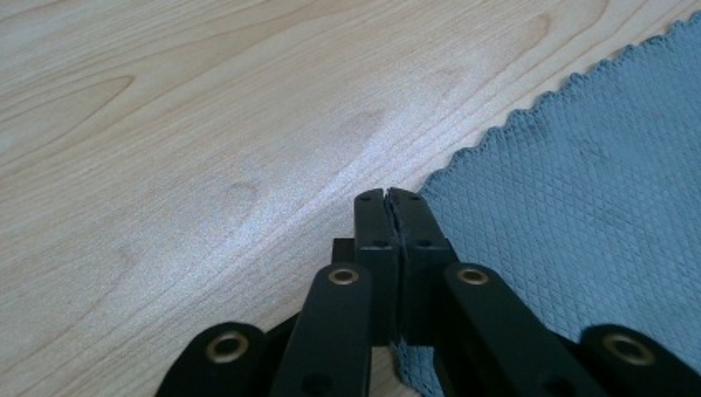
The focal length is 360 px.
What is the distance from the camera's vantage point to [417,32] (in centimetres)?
14.1

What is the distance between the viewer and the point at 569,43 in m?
0.141

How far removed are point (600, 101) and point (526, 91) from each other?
28 mm

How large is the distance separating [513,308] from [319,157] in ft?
0.258

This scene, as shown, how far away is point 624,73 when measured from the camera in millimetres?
136

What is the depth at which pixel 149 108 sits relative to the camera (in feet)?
0.419

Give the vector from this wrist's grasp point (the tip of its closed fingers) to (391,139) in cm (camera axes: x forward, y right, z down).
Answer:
(1.1, 0.4, -2.8)

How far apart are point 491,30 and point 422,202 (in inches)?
3.69

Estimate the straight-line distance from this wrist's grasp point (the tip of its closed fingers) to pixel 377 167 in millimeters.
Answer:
20

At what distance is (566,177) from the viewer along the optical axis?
0.393 ft

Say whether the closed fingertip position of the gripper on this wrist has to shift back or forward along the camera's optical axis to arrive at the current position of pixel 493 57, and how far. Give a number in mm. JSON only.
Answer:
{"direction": "forward", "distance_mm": 24}

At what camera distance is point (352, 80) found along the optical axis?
133 millimetres

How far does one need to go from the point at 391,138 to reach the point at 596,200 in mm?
71

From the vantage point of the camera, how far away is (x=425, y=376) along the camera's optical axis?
8.3 centimetres

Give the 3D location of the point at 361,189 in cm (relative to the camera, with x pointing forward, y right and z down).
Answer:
(11.9, 0.3, -0.3)

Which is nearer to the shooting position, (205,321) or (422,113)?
(205,321)

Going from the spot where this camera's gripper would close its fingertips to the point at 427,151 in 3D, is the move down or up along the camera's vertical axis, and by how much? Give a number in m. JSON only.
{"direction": "up", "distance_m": 0.024}

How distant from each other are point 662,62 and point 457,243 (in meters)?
0.114

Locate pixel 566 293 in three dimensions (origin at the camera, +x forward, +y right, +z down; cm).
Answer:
(10.8, 6.5, 2.9)

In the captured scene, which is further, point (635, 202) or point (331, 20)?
point (331, 20)

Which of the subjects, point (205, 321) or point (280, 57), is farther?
point (280, 57)

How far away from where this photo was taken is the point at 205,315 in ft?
0.343

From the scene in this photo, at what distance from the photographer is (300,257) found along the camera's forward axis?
111 mm

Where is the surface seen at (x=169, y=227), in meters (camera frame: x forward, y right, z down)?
(0.113, -0.057, 0.009)

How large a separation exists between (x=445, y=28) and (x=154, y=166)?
120 millimetres
